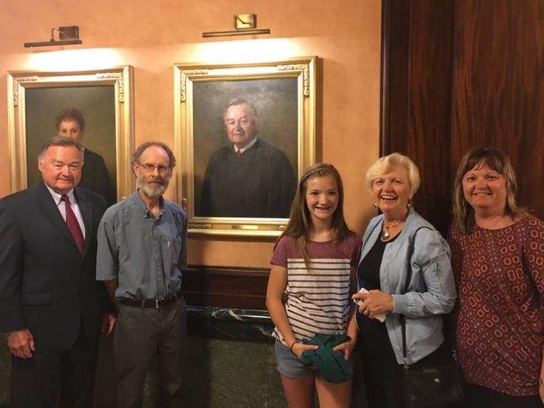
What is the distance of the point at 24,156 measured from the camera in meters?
3.18

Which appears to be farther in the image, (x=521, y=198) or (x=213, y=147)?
(x=213, y=147)

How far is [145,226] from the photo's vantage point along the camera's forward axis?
2477 mm

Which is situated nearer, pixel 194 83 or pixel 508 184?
pixel 508 184

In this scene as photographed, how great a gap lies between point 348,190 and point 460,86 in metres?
0.90

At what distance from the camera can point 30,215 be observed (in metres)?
2.36

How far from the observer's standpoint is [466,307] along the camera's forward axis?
77.0 inches

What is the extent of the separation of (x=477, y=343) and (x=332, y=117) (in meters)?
1.57

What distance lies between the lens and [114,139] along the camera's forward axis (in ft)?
10.1

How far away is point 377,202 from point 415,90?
2.73ft

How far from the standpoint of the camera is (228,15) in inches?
113

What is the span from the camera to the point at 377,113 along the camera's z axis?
2717 millimetres

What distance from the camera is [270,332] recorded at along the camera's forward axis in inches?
110

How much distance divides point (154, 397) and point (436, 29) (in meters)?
3.00

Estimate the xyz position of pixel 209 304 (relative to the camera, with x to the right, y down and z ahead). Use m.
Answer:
(-0.44, 0.71, 3.01)

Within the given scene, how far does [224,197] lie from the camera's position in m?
2.93

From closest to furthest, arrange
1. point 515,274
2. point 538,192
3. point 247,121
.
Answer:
point 515,274 < point 538,192 < point 247,121

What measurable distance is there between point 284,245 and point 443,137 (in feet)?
3.76

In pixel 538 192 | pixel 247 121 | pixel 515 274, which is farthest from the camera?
pixel 247 121

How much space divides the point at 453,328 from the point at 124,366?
71.0 inches

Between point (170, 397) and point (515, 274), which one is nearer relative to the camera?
point (515, 274)

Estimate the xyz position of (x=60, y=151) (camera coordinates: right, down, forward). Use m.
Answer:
(-1.19, -0.29, 2.41)

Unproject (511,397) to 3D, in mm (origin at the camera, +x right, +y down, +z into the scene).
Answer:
(1034, 837, 1850)
